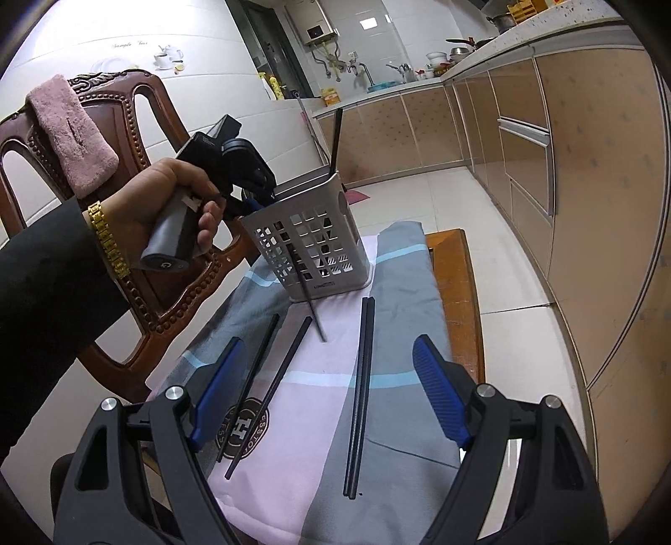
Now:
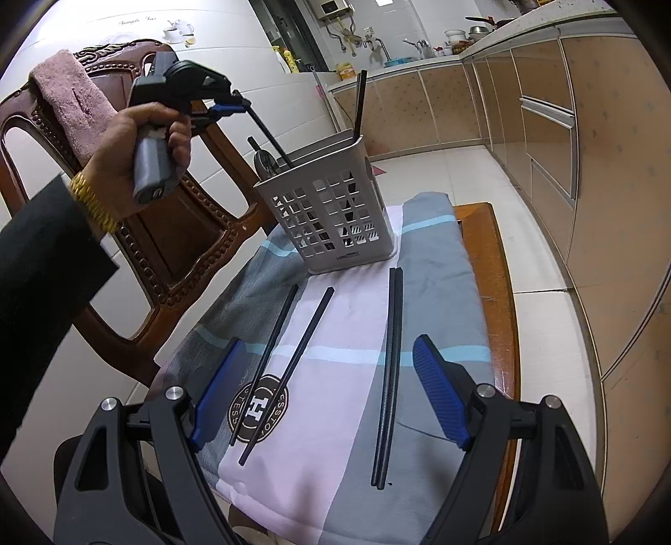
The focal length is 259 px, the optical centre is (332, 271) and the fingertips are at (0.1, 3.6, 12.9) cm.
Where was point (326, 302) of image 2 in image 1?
[304, 330]
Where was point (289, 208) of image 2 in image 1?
[271, 239]
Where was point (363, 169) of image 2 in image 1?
[336, 204]
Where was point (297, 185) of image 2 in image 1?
[277, 218]
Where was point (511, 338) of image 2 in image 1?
[475, 359]
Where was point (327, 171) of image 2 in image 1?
[304, 206]
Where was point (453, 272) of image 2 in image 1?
[422, 299]
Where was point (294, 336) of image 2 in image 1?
[275, 362]
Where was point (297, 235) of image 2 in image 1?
[278, 265]
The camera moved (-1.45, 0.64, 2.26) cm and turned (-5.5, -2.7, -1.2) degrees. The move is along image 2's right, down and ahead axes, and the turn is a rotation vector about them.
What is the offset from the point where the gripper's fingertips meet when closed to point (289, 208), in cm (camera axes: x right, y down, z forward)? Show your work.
In image 1: (271, 239)
Lens distortion: small
Without the rotation = (271, 239) rotated by (5.5, 2.7, 1.2) degrees = (284, 213)
Parallax in x = 284 - 289 = -5 px, too small to triangulate
Depth by eye ≈ 31.8 cm
Right of the camera ≈ -5.4 cm
Down from the camera ≈ -8.1 cm
From the fingertips = (right, down, depth) - fingertips = (-5.4, -8.1, 31.8) - (0.1, 3.6, 12.9) = (-5.5, -11.7, 18.9) cm
Would closing now pinch that exact spot? no
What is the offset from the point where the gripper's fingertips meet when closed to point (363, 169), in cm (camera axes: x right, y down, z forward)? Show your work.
In image 1: (336, 204)
Lens distortion: too large to triangulate
Depth by eye ≈ 26.8 cm
Right of the camera ≈ 3.5 cm
Down from the camera ≈ -11.3 cm
From the fingertips = (right, down, depth) - fingertips = (3.5, -11.3, 26.8) - (0.1, 3.6, 12.9) = (3.4, -14.9, 13.9) cm
Would closing now pinch that exact spot? no
